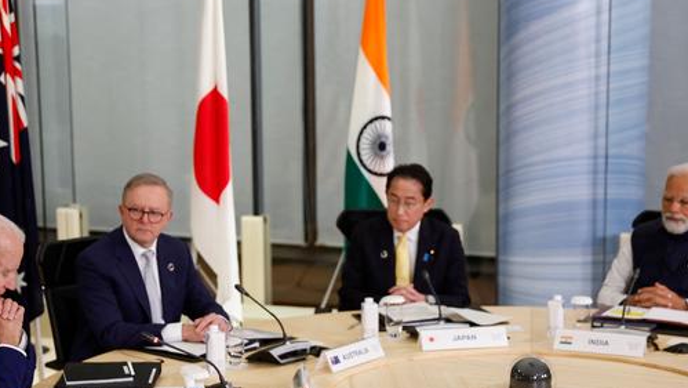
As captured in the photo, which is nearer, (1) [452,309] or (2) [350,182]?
(1) [452,309]

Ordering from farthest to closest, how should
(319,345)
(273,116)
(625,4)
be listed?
1. (273,116)
2. (625,4)
3. (319,345)

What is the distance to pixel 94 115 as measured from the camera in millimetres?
6994

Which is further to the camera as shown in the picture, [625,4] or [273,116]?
[273,116]

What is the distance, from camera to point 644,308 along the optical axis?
4144 millimetres

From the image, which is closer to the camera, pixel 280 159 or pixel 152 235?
pixel 152 235

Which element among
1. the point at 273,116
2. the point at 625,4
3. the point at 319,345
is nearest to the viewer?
the point at 319,345

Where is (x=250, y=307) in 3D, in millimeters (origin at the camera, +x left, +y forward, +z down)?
(695, 7440, 838)

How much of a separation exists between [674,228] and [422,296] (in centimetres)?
124

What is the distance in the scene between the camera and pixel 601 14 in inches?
226

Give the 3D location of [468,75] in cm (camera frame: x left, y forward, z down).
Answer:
(-80, 656, -77)

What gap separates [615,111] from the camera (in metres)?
5.81

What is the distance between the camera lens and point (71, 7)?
6.88 m

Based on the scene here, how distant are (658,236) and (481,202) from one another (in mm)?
1981

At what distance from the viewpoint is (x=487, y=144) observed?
21.6 feet

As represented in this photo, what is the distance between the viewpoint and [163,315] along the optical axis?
160 inches

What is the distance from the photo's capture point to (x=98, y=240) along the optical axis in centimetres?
402

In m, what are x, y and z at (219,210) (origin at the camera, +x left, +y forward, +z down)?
(0.73, 5.87, 0.10)

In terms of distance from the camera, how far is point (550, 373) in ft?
10.1

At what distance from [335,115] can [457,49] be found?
92cm

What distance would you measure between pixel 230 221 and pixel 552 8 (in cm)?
222

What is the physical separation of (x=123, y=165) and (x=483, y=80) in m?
2.56

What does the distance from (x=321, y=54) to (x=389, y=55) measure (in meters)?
0.45
